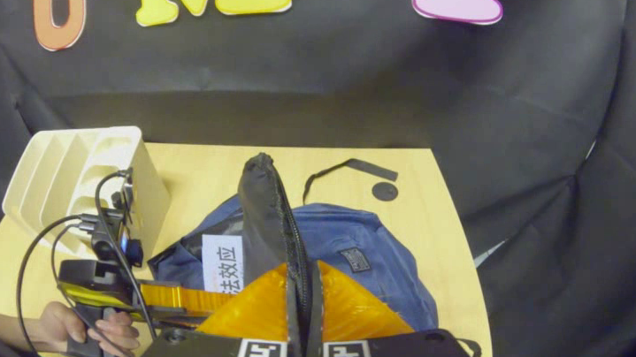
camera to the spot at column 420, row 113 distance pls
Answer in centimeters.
about 60.9 centimeters
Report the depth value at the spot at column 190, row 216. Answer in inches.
about 22.0 inches
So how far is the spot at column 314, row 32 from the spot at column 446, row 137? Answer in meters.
about 0.406 meters
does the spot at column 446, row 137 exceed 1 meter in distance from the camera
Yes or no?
no
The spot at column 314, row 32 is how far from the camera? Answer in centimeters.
about 48.2 centimeters
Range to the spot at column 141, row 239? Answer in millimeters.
about 445 millimeters
